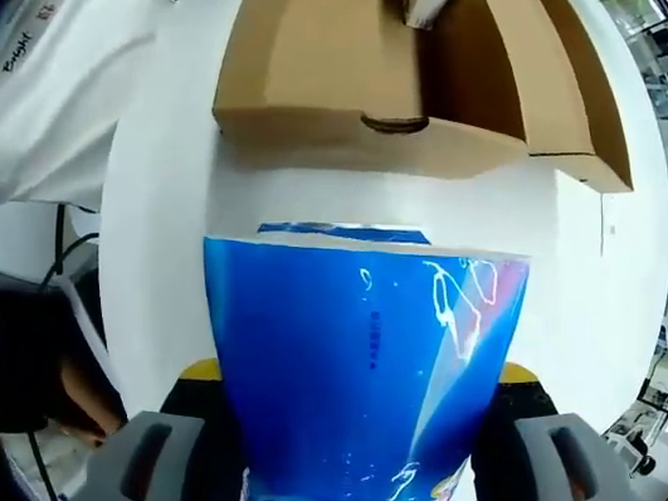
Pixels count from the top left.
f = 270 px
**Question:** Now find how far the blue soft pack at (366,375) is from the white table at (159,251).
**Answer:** It's about 193 mm.

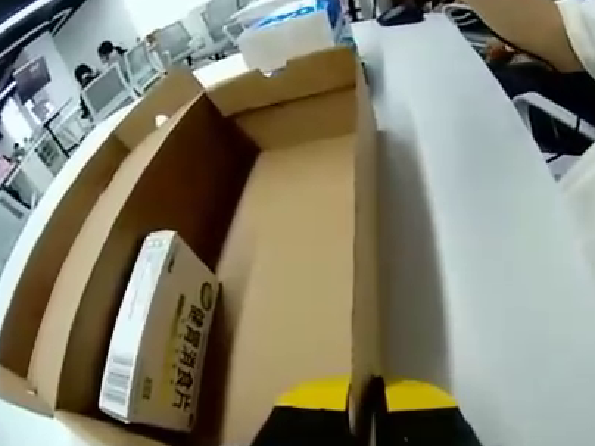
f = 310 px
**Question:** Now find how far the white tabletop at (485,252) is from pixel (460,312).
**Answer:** It's about 47 mm.

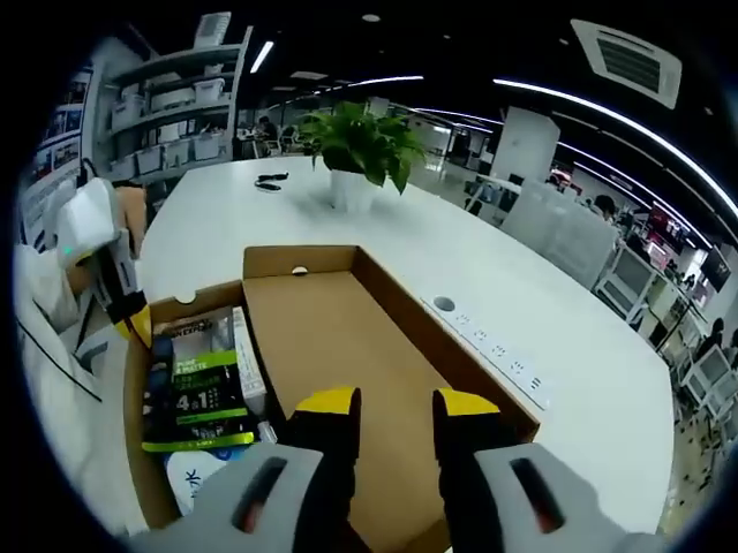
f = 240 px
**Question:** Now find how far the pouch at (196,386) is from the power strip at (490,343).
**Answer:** It's about 402 mm.

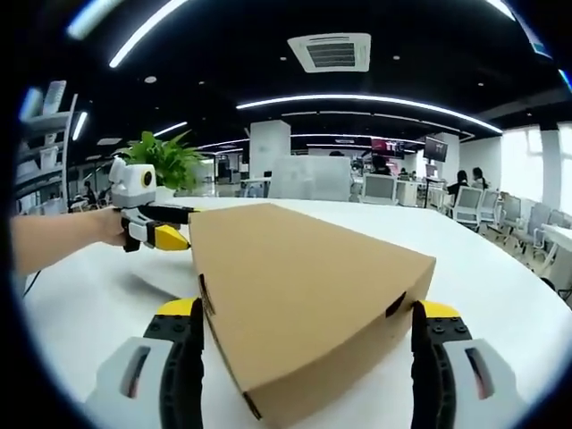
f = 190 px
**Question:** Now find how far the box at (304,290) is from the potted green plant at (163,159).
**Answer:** It's about 665 mm.

